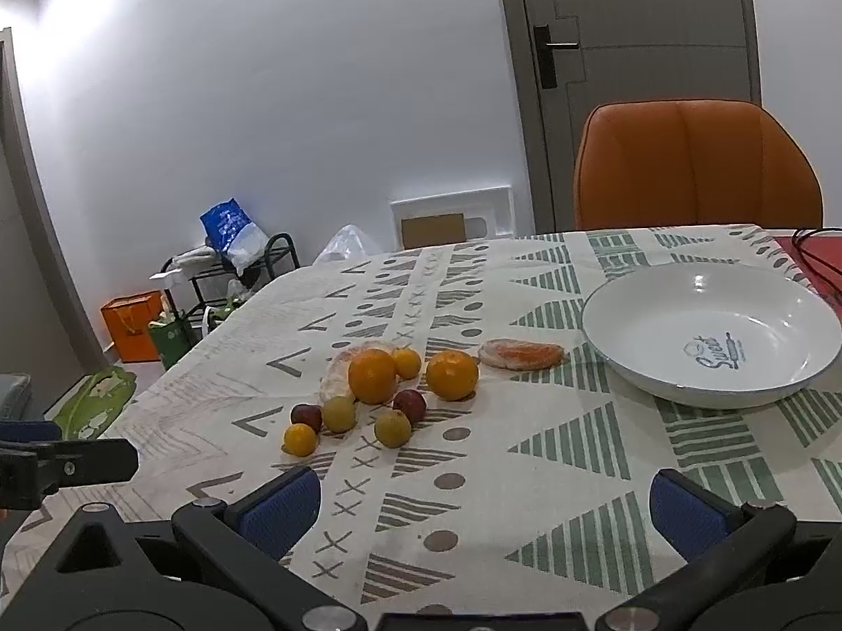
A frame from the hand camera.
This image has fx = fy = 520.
Q1. If this photo were flipped horizontally, which side would the white plate located at column 715, row 336 be on, right or left?
A1. Left.

Q2. If you read the photo like a line of English text, does the white plate located at column 715, row 336 come before or after the middle?
A2. After.

